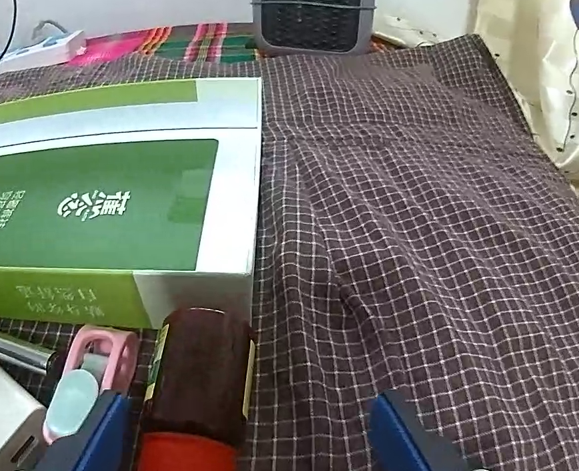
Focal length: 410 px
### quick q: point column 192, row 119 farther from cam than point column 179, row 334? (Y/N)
Y.

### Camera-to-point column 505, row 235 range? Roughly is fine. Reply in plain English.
19 cm from the camera.

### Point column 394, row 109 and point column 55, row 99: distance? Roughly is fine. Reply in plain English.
Around 23 cm, point to point.

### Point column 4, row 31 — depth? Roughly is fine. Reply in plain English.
53 cm from the camera.

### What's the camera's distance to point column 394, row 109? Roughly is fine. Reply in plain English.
28 cm.

